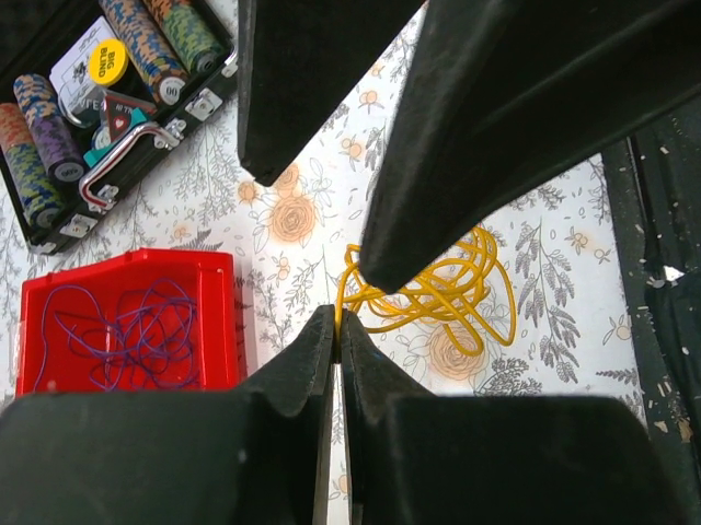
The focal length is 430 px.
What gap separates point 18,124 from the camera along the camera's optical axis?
471 mm

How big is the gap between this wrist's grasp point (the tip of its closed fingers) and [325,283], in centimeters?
19.8

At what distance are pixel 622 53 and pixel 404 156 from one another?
0.044 m

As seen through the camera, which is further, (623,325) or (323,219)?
(323,219)

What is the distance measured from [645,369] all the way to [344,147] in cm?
26.6

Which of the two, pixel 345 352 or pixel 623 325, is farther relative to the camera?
pixel 623 325

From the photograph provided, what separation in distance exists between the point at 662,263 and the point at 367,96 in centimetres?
24.7

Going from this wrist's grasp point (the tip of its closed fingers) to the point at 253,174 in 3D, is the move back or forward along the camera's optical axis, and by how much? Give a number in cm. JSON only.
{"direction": "back", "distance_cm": 2.5}

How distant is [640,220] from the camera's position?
0.911 feet

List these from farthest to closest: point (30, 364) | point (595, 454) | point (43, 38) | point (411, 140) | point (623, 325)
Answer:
point (43, 38) > point (30, 364) > point (623, 325) > point (411, 140) > point (595, 454)

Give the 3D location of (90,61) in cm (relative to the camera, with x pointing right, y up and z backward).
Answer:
(-26.8, 21.8, -45.3)

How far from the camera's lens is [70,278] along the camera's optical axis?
1.134 feet

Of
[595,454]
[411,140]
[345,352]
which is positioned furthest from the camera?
[345,352]

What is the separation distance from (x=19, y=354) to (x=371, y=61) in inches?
14.89

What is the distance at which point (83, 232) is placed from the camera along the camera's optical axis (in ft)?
1.428

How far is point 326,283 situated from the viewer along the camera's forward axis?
1.137 feet

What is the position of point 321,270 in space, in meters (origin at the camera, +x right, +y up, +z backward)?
(-0.017, -0.003, -0.350)

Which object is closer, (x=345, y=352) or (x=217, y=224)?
(x=345, y=352)

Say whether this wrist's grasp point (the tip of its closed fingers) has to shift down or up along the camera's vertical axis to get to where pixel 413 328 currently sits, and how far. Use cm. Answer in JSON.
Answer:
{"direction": "down", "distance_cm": 2.8}

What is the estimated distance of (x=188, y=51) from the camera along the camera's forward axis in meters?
0.381

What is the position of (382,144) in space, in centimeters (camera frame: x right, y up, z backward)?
(3.3, 9.9, -34.8)

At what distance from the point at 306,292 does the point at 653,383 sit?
0.799 feet

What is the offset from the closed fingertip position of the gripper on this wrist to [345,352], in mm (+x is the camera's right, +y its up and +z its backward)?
(2, -2, 48)

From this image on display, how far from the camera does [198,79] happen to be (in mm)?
381

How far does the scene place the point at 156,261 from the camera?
1.064 ft

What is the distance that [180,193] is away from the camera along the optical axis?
41.9cm

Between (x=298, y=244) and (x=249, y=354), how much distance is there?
102mm
